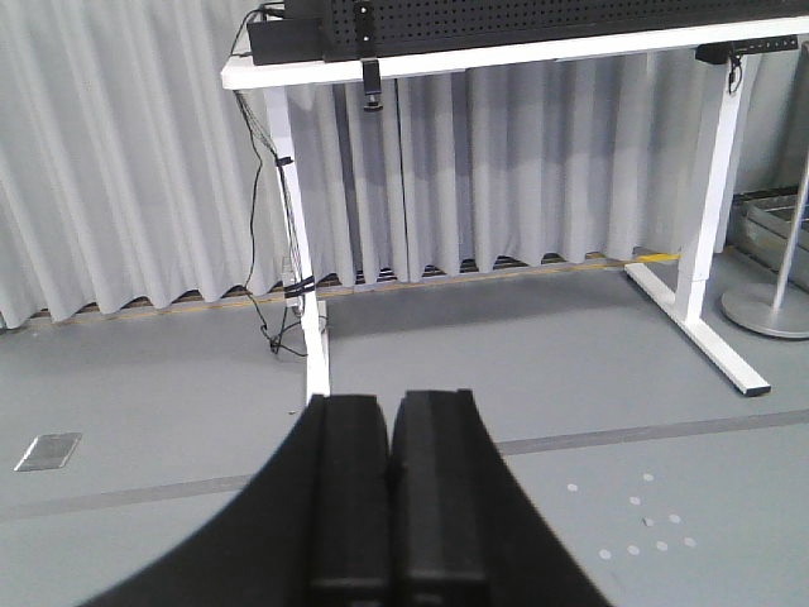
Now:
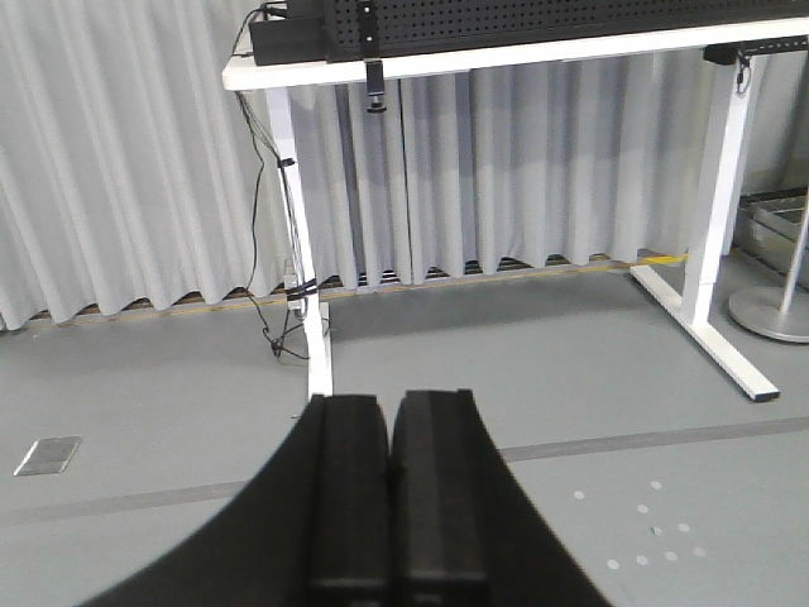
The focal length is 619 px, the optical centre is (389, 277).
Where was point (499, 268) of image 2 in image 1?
[495, 267]
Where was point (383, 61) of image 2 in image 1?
[379, 60]
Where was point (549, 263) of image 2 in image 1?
[545, 261]
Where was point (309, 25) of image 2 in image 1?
[306, 26]
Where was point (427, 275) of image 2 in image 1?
[424, 273]
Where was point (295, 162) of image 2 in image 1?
[293, 161]
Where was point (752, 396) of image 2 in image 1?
[744, 390]
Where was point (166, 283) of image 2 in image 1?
[165, 282]
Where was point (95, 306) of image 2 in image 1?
[94, 305]
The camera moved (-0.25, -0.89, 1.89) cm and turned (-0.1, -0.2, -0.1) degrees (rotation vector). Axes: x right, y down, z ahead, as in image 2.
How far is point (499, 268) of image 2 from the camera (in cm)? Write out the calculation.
Same point in image 1: (495, 267)
Lens distortion: small
Corrected for the turn = (495, 267) rotated by (0.1, 0.2, 0.1) degrees = (497, 266)
Shift in x = 497 − 499 = -2 px, too small to triangulate
Depth ≈ 209.8 cm
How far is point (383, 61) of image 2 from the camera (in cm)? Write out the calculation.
Same point in image 1: (379, 60)
Lens distortion: small
Corrected for the turn = (379, 60) rotated by (0.1, 0.2, 0.1) degrees = (382, 59)
Shift in y = 59 − 61 = -2 px, too small to triangulate
Depth ≈ 106.5 cm
